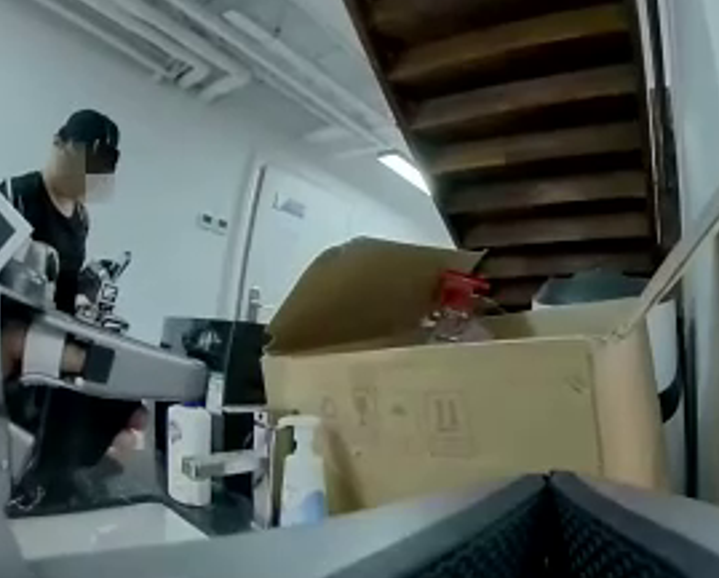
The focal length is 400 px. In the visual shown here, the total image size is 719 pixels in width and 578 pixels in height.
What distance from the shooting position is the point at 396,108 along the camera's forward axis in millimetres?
1977

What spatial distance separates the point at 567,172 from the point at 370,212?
218.1 cm

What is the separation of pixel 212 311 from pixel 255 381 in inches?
68.62

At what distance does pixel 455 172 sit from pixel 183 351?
1.533 m

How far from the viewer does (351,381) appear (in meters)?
0.496

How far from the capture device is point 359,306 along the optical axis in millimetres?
739

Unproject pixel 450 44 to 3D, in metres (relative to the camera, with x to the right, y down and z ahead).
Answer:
(0.329, -1.110, 1.672)

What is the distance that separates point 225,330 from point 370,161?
114.39 inches

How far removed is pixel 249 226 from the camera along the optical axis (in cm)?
297.6

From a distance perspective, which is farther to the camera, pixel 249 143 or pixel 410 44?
pixel 249 143

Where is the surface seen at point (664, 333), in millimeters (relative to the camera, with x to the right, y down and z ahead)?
(913, 148, 997)

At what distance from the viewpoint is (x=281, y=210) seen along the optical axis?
3165 millimetres

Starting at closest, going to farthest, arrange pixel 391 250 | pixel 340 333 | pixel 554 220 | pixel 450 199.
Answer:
pixel 391 250, pixel 340 333, pixel 554 220, pixel 450 199

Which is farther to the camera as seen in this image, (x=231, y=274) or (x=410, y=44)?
(x=231, y=274)

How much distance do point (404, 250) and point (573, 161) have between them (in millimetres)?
1524

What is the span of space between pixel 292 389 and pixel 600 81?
1.655m

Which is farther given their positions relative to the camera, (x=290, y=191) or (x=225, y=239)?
(x=290, y=191)

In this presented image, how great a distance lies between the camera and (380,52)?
72.56 inches

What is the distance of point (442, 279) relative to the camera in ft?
2.835

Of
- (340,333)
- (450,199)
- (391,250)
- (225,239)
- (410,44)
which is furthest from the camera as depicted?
(225,239)

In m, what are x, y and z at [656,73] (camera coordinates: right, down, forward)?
(1.279, -1.054, 1.394)

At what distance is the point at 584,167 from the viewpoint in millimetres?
1769

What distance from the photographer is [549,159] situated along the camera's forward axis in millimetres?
1755
